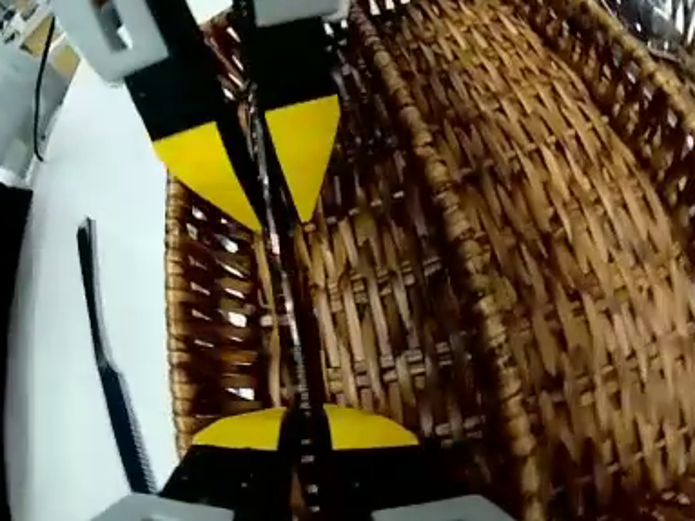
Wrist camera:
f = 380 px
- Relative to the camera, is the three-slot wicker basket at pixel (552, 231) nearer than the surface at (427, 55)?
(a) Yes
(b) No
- (a) Yes
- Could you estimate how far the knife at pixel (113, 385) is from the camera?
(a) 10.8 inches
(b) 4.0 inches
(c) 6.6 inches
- (c) 6.6 inches
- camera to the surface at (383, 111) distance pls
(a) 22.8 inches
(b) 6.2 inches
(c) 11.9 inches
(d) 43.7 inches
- (b) 6.2 inches
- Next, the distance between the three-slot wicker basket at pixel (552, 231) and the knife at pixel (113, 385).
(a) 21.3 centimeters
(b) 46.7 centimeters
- (a) 21.3 centimeters
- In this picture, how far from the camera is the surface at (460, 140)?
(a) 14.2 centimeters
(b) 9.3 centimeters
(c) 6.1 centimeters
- (a) 14.2 centimeters
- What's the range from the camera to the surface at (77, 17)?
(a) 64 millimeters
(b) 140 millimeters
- (a) 64 millimeters
